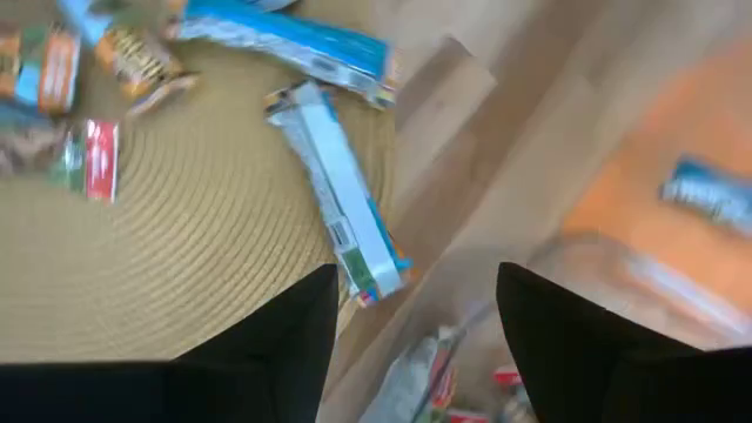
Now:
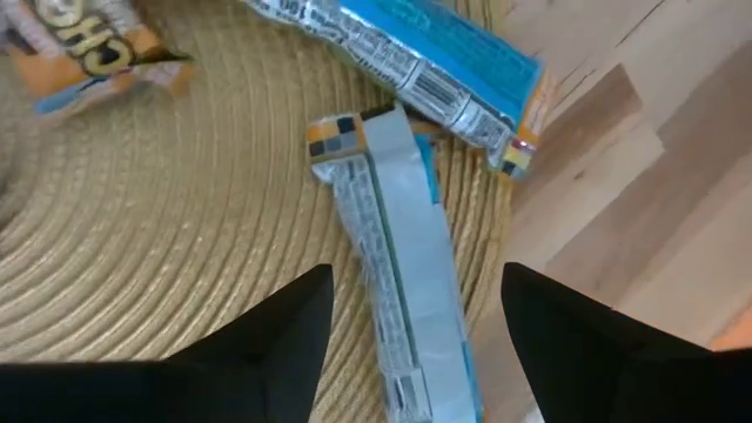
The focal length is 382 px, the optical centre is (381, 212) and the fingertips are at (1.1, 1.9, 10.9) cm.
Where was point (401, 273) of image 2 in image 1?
[321, 160]
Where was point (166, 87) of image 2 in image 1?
[190, 88]
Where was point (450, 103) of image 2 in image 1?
[334, 71]
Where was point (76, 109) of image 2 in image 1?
[150, 104]
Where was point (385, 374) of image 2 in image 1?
[326, 224]
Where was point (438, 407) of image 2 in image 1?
[360, 236]
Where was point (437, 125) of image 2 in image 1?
[335, 85]
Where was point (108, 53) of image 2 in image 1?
[161, 76]
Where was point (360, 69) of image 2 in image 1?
[285, 63]
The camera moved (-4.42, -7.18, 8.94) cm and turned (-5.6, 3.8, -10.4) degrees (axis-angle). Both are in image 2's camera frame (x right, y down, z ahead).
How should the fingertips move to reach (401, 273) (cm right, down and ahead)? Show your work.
Match in image 1: (321, 160)
Lens distortion: small
Corrected for the turn = (321, 160) rotated by (5.6, -3.8, 10.4) degrees = (308, 108)
Disparity in y = 108 - 273 = -165 px
Pixels from centre = 108 - 212 = -104 px
Depth = (focal length × move down - pixels from centre × move ahead) / disparity = (382 × (-7.18) - (-104) × 8.94) / (-165) = (-2742.76 - (-929.76)) / (-165) = -1813 / (-165) = 11.0 cm
Right of the camera = (x - centre x) × depth / focal length = (401 - 381) × 11.0 / 382 = 0.6 cm
Down from the camera = (y - centre y) × depth / focal length = (273 - 212) × 11.0 / 382 = 1.8 cm
From the fingertips = (right, down, depth) - fingertips = (0.6, 1.8, 11.0) - (1.1, 1.9, 10.9) = (-0.5, -0.1, 0.1) cm
Between the fingers? yes
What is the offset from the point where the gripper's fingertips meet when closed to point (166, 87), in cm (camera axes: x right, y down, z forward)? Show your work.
Match in image 1: (190, 88)
Lens distortion: small
Corrected for the turn = (190, 88) rotated by (5.6, -3.8, 10.4) degrees = (180, 2)
Disparity in y = 2 - 87 = -85 px
Pixels from centre = 2 - 212 = -210 px
Depth = (focal length × move down - pixels from centre × move ahead) / disparity = (382 × (-7.18) - (-210) × 8.94) / (-85) = (-2742.76 - (-1877.4)) / (-85) = -865.36 / (-85) = 10.2 cm
Right of the camera = (x - centre x) × depth / focal length = (166 - 381) × 10.2 / 382 = -5.7 cm
Down from the camera = (y - centre y) × depth / focal length = (87 - 212) × 10.2 / 382 = -3.3 cm
From the fingertips = (right, down, depth) - fingertips = (-5.7, -3.3, 10.2) - (1.1, 1.9, 10.9) = (-6.8, -5.2, -0.7) cm
Between the fingers? no
